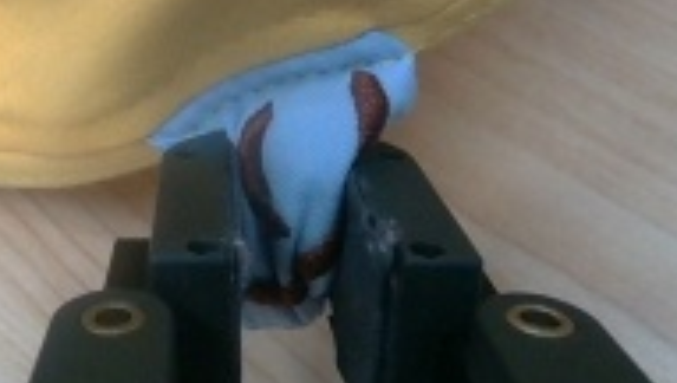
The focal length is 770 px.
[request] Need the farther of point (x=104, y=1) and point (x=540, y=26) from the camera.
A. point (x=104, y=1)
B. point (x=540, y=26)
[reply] B
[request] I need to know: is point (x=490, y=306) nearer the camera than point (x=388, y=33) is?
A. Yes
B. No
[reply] A
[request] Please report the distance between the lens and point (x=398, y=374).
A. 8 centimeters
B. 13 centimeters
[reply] A
